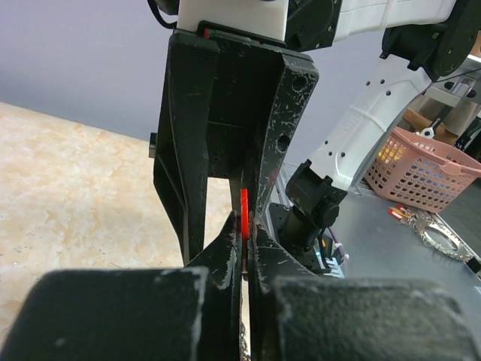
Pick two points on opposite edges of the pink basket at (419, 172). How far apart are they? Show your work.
Real span: about 24.6 cm
Opposite edges: (377, 158), (465, 187)
Span in pixels = sqrt((465 - 377)^2 + (187 - 158)^2) = 93 px
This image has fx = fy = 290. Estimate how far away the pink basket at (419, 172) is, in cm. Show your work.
Depth = focal length * real span / span in pixels = 290 * 24.6 / 93 = 76.7 cm
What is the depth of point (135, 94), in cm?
67.7
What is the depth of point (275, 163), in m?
0.164
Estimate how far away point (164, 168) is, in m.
0.182
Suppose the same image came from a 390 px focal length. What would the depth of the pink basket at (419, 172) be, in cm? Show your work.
Depth = focal length * real span / span in pixels = 390 * 24.6 / 93 = 103.2 cm
